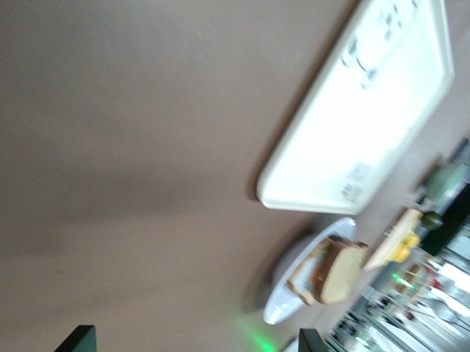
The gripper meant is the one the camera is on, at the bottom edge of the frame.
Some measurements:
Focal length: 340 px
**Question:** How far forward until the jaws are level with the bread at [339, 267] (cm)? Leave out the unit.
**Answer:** 38.7

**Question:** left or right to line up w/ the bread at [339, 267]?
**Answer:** right

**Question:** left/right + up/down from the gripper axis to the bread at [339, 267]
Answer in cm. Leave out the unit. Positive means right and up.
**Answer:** (20.3, -5.5)

